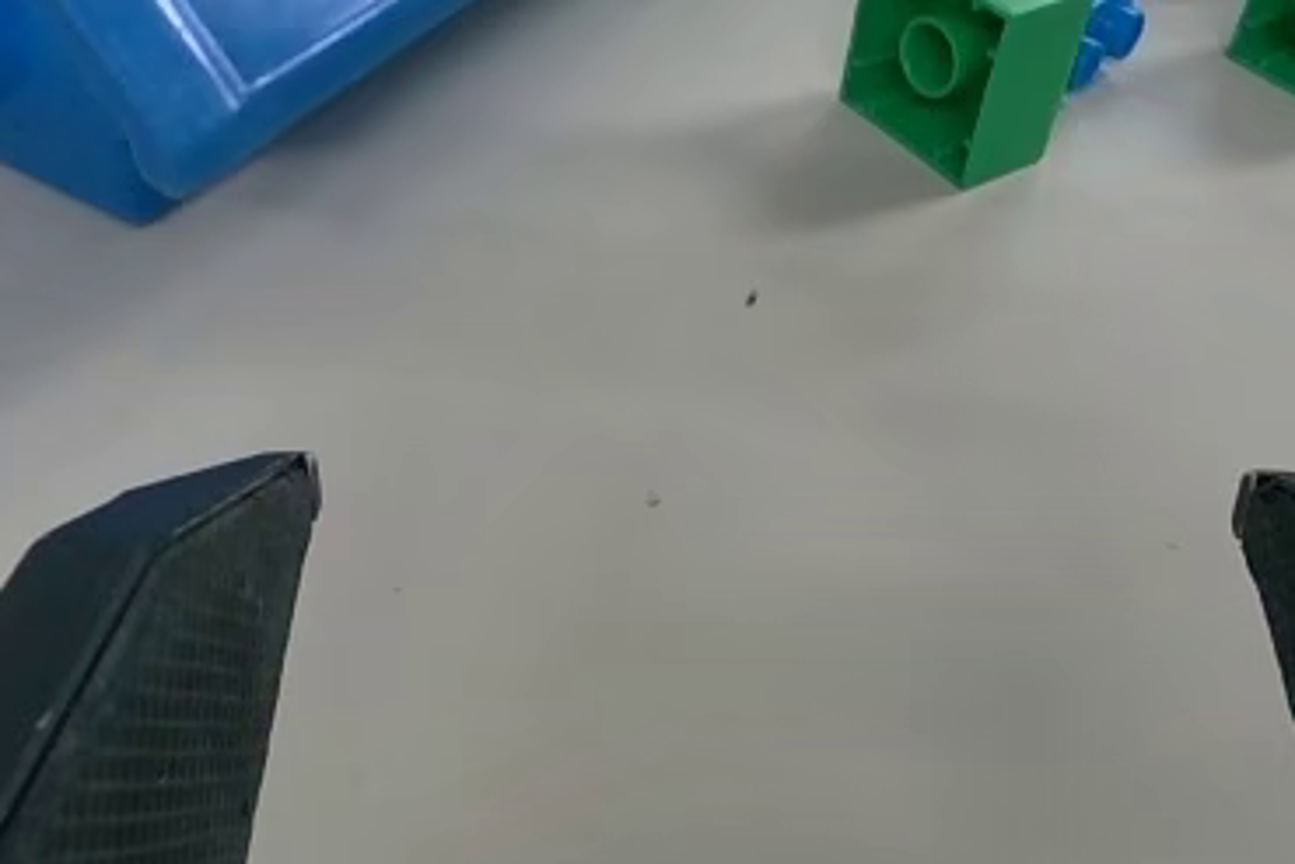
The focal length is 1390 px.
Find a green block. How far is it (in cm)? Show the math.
Location: (971, 19)
Endpoints: (860, 19), (1065, 79)
Span in the image = √((1065 − 860)² + (79 − 19)²) = 214 px
Actual span ≈ 3.5 cm
Distance = focal length × actual span ÷ span in the image = 1390 × 3.5 ÷ 214 = 22.7 cm
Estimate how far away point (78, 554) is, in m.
0.076
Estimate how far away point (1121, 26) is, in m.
0.244
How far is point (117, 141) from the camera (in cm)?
18.4
